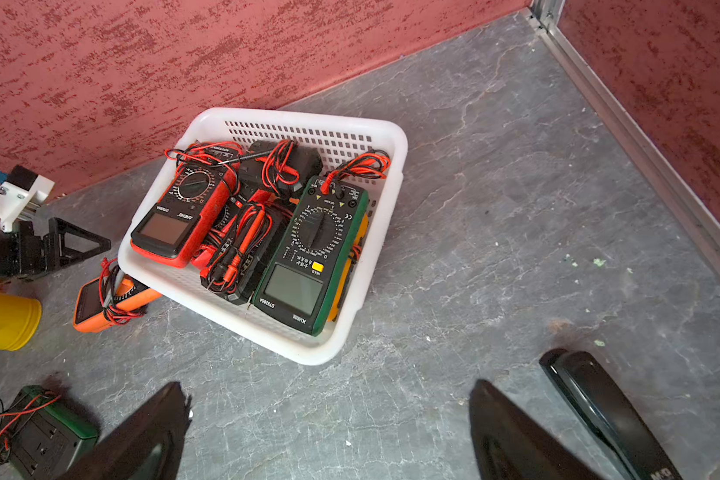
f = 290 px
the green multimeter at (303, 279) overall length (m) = 0.169
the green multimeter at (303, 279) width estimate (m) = 0.081
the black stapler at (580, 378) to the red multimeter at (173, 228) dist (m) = 0.451
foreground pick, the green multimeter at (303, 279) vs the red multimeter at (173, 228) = green multimeter
